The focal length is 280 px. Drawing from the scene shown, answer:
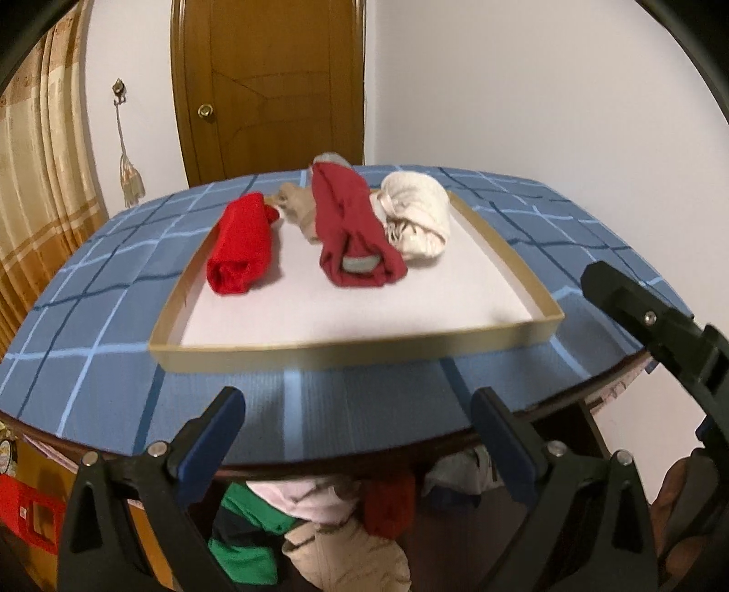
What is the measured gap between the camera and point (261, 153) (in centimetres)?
108.8

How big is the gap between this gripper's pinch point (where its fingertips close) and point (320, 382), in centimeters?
4.7

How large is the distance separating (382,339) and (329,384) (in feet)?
0.141

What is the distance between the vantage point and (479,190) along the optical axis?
46.6cm

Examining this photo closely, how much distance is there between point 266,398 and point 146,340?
13.1cm

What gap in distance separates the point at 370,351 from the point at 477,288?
135 millimetres

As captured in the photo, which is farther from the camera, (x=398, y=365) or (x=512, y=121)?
(x=512, y=121)

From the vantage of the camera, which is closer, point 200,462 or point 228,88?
point 200,462

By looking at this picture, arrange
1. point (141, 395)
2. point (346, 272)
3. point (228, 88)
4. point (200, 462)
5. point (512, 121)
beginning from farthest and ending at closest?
point (228, 88) > point (512, 121) > point (346, 272) > point (141, 395) > point (200, 462)

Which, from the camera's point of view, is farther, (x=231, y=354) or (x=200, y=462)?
(x=231, y=354)

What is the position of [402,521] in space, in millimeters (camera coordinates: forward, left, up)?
(188, -38, -180)

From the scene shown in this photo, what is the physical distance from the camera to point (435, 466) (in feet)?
0.839

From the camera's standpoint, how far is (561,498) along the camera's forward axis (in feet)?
0.139

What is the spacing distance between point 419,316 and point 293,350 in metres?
0.105

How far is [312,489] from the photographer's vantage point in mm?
205

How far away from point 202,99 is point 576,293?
136.1 centimetres

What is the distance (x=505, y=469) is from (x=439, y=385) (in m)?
0.097

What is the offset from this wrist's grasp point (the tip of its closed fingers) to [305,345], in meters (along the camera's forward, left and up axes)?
(0.030, 0.030, 0.015)

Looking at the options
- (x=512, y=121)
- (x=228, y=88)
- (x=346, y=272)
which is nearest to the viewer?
(x=346, y=272)

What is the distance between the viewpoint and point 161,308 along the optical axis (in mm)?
218

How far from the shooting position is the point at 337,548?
0.541 ft

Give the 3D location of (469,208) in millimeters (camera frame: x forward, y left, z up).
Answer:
(318, -143, 131)

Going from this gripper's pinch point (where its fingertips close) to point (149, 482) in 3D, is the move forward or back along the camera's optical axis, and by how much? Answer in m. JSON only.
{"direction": "back", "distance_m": 0.083}

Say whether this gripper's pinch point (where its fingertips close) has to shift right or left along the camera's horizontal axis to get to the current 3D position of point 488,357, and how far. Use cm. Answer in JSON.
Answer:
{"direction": "right", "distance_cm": 9.4}

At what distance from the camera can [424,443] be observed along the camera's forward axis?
14.2 cm

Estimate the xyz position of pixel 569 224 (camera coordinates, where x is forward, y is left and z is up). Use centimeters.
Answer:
(39.5, -39.8, 16.5)

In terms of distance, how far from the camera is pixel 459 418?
0.150m
